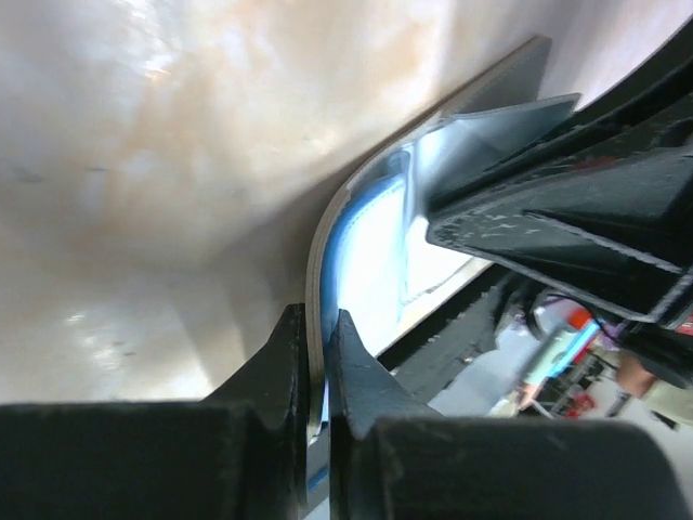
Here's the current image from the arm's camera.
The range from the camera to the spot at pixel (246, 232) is 123mm.
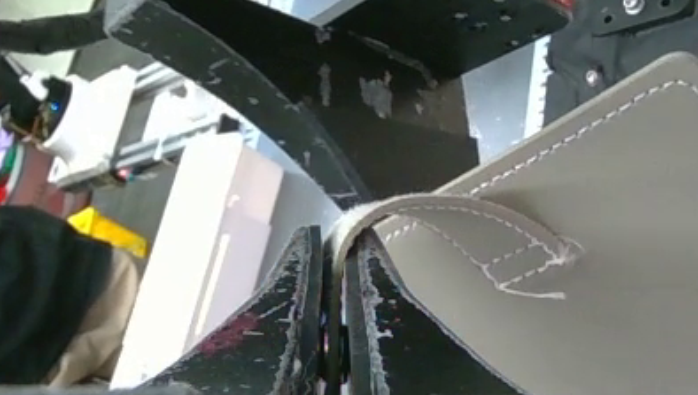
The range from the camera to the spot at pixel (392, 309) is 102mm.
